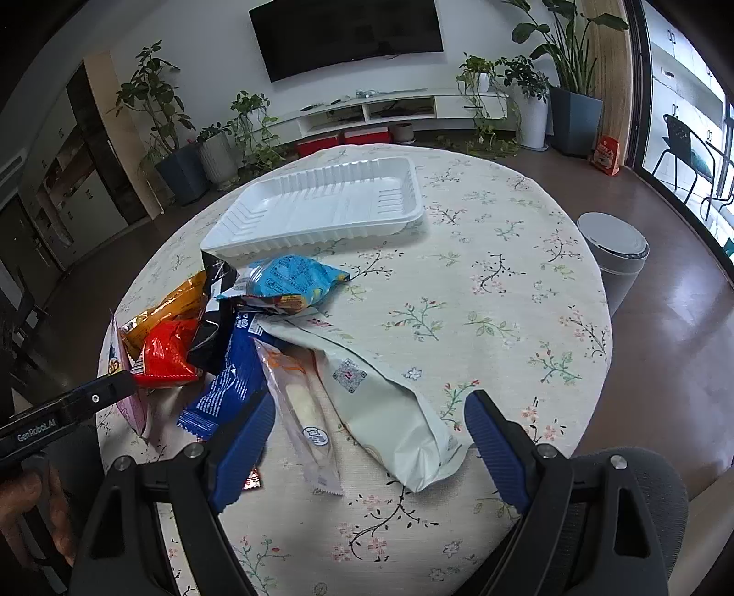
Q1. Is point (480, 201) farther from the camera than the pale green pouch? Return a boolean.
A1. true

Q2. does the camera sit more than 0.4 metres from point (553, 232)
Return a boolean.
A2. false

